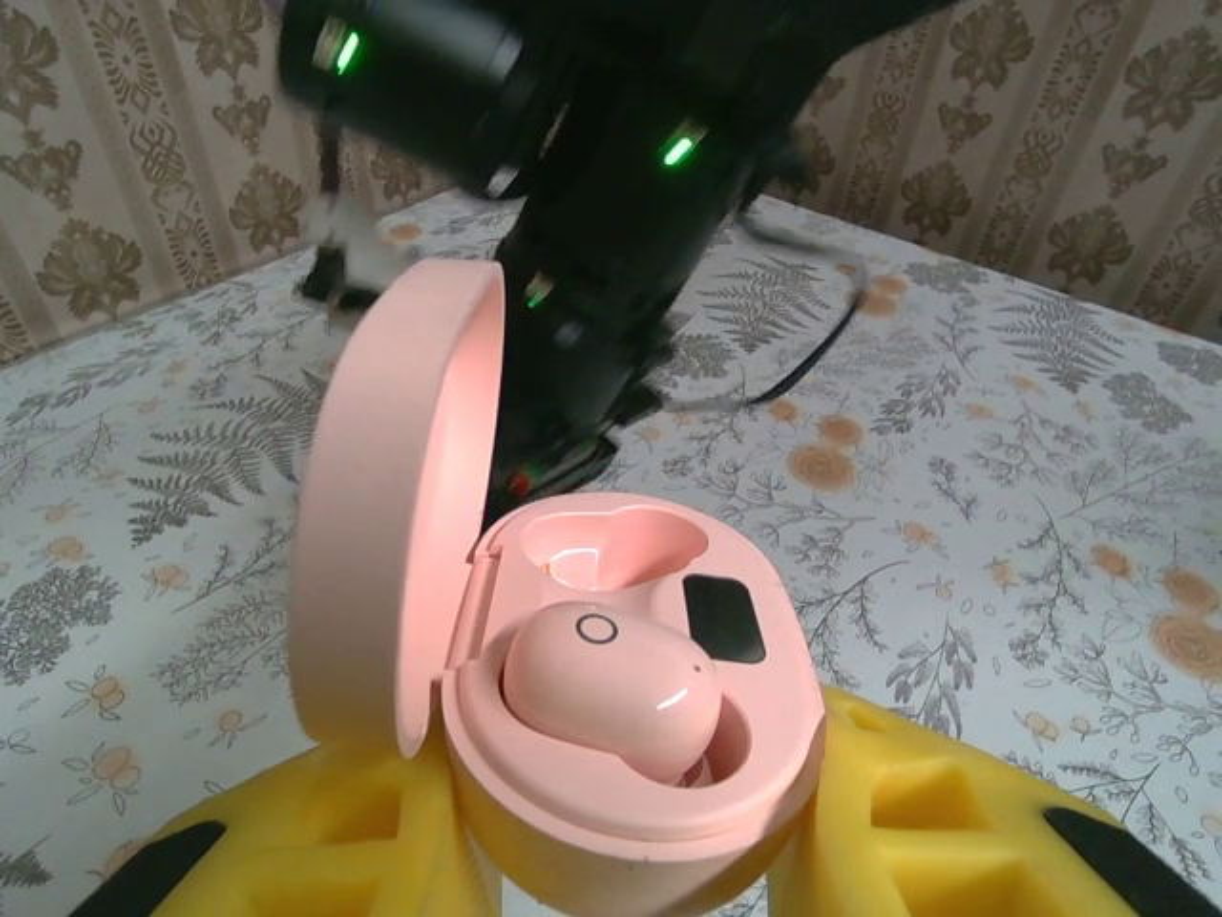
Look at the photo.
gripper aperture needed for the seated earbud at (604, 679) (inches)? 0.5 in.
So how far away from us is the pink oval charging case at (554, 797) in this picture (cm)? 6.2 cm.
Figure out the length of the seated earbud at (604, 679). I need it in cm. 2.1 cm.
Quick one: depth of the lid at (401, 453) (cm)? 5.1 cm.
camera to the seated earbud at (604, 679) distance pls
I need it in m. 0.067 m.
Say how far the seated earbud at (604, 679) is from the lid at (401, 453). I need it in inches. 1.2 in.
